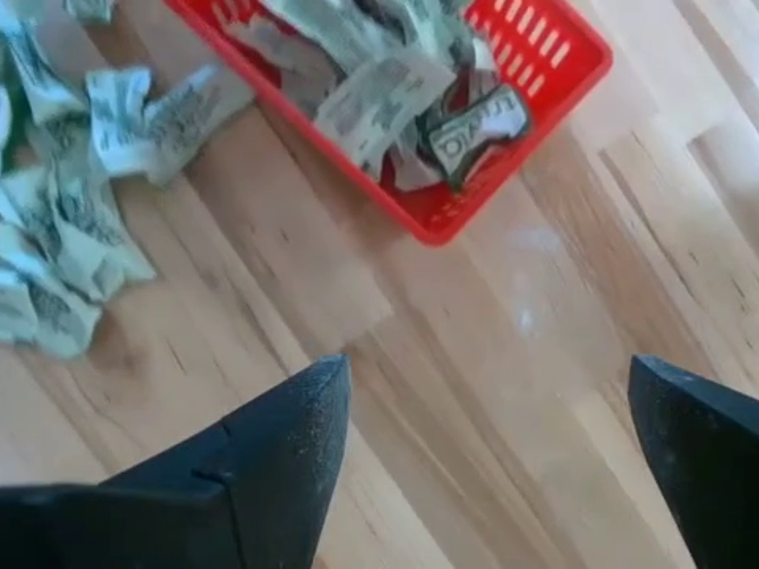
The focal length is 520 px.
**Question:** Where do I need to move, side to side and up and down, to be pointing at the red basket @ (x=554, y=54)? No need to be exact. Use a full sentence.
**Answer:** You point straight at the red basket @ (x=554, y=54) after moving 1 inch right and 3 inches up.

**Question:** How far forward must the end effector still travel before its fingertips come level with the red basket @ (x=554, y=54)? No need to be exact. Use a full sentence.
**Answer:** The gripper's remaining advance to be level with the red basket @ (x=554, y=54) is 6 inches.

